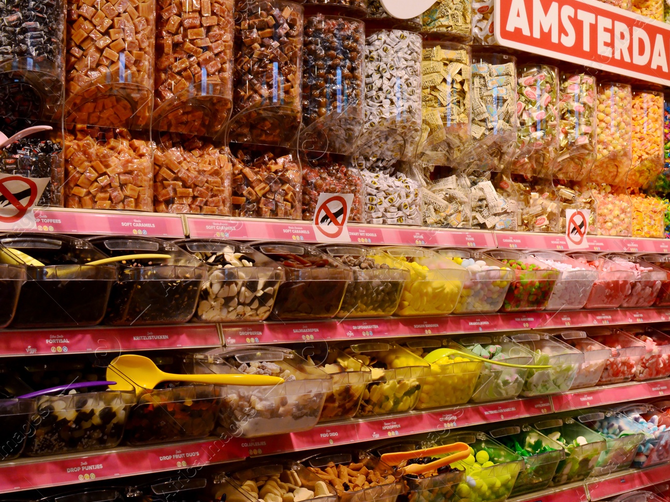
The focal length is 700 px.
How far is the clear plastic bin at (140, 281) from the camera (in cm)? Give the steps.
Endpoints: (89, 240), (191, 317)
Real span ≈ 33.4 cm
Apparent span = √((191 − 89)² + (317 − 240)²) = 128 px
Distance = focal length × real span ÷ apparent span = 700 × 33.4 ÷ 128 = 182.7 cm
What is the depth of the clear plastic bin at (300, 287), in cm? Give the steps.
Endpoints: (249, 243), (335, 313)
Real span ≈ 33.8 cm
Apparent span = √((335 − 249)² + (313 − 243)²) = 111 px
Distance = focal length × real span ÷ apparent span = 700 × 33.8 ÷ 111 = 213.2 cm
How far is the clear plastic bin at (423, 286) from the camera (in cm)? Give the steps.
Endpoints: (380, 249), (452, 311)
Real span ≈ 33.4 cm
Apparent span = √((452 − 380)² + (311 − 249)²) = 95 px
Distance = focal length × real span ÷ apparent span = 700 × 33.4 ÷ 95 = 246.1 cm
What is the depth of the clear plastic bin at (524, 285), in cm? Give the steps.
Endpoints: (485, 251), (546, 306)
Real span ≈ 32.5 cm
Apparent span = √((546 − 485)² + (306 − 251)²) = 82 px
Distance = focal length × real span ÷ apparent span = 700 × 32.5 ÷ 82 = 277.4 cm
